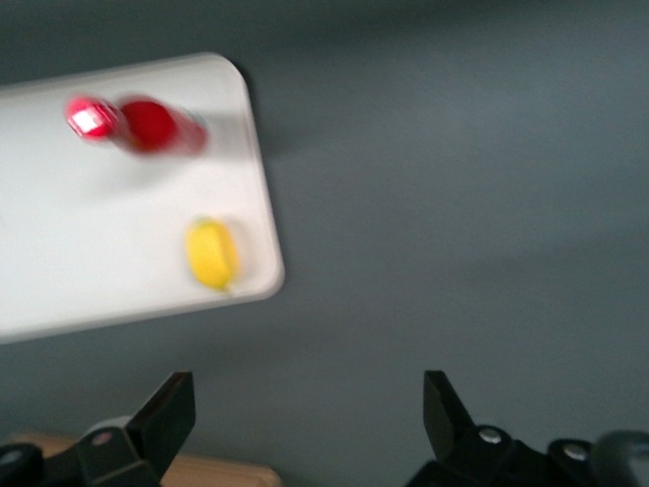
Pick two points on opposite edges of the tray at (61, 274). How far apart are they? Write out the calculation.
Physical span: about 28.1 cm
Opposite edges: (102, 71), (144, 318)
Span in the image = sqrt((144 - 102)^2 + (318 - 71)^2) = 251 px
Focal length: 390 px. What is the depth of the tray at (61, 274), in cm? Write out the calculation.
Distance = focal length * physical span / span in the image = 390 * 28.1 / 251 = 43.7 cm
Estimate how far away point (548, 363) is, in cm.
50.5
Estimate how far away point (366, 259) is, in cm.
46.7
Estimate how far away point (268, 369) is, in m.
0.491
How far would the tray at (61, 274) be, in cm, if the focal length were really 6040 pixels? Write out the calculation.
Distance = focal length * physical span / span in the image = 6040 * 28.1 / 251 = 676.2 cm
